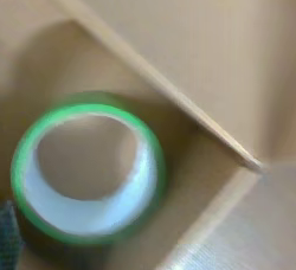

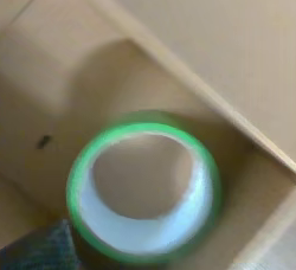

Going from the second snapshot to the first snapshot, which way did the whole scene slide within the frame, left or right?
left
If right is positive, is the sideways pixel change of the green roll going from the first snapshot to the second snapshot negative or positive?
positive
